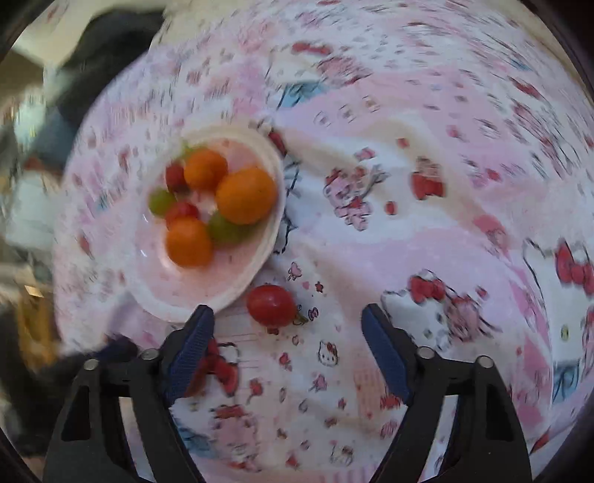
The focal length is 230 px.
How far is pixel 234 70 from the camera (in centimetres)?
24.5

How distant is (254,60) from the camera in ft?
0.780

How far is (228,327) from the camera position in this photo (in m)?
0.175

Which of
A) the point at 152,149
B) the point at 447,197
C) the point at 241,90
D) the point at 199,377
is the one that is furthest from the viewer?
the point at 152,149

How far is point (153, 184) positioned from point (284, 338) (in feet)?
0.737

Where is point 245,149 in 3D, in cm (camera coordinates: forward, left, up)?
(19.9, 3.9, 9.2)

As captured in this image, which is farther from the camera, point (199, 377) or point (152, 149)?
point (152, 149)

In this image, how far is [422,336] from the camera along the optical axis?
11.0 centimetres

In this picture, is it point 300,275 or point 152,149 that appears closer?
point 300,275

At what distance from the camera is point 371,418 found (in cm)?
11.1

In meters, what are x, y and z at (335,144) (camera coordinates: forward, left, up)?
(0.165, -0.037, 0.081)

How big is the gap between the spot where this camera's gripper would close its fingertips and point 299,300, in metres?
0.029

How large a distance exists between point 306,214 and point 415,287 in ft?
0.316

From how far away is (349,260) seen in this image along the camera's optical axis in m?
0.142

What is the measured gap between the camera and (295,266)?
159 mm

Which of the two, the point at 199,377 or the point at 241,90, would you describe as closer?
the point at 199,377

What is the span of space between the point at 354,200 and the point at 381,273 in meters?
0.061

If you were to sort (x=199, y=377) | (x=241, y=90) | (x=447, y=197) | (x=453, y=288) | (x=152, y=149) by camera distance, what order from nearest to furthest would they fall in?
(x=453, y=288), (x=447, y=197), (x=199, y=377), (x=241, y=90), (x=152, y=149)

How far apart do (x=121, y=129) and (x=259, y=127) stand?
339mm

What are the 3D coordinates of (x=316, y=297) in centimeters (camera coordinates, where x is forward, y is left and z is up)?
(15.1, -2.0, -3.4)

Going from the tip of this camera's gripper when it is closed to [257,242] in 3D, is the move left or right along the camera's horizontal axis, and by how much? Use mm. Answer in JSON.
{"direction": "left", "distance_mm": 25}

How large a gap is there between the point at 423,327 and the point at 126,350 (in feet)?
0.777

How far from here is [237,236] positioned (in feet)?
0.588

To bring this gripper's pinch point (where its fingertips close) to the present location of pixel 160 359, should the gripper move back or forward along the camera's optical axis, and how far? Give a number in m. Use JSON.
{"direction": "back", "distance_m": 0.060}

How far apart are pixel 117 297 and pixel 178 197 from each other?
0.142m

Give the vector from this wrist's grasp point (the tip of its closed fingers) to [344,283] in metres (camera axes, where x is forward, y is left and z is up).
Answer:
(0.011, -0.035, 0.014)

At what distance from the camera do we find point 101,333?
20.7 centimetres
